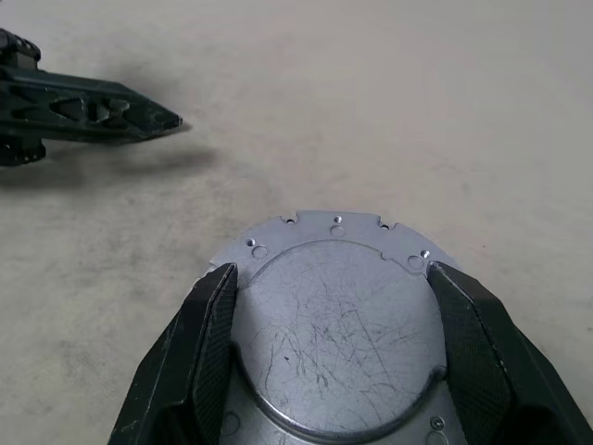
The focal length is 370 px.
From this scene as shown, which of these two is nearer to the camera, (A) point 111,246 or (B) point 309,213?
(B) point 309,213

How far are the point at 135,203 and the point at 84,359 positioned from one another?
7.8 centimetres

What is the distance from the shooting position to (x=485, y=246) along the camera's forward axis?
0.15 meters

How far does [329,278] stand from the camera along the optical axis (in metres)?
0.10

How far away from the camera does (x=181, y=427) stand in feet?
0.21

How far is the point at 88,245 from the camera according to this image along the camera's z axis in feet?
0.54

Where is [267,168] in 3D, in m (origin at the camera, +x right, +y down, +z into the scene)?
(-0.013, -0.028, 0.197)

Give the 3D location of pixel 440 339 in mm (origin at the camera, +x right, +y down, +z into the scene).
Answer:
(36, 29, 89)

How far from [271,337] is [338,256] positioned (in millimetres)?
31

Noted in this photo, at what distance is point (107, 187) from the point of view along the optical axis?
7.48 inches

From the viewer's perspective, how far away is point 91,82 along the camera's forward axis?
0.524ft

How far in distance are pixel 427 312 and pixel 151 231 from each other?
128mm

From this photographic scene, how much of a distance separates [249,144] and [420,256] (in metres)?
0.13

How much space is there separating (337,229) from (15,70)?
0.15 meters

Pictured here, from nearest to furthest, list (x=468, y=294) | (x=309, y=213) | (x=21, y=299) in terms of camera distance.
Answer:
(x=468, y=294) < (x=309, y=213) < (x=21, y=299)

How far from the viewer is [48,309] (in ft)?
0.48

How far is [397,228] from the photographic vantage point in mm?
114

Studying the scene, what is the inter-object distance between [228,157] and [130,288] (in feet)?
0.29

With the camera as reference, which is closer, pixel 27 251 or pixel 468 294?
pixel 468 294

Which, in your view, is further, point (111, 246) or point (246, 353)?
point (111, 246)

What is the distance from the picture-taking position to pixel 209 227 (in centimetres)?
17.1

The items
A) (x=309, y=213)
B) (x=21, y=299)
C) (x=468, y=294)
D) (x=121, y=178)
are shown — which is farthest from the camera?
(x=121, y=178)

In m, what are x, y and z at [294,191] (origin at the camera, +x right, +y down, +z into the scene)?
(0.001, -0.015, 0.184)
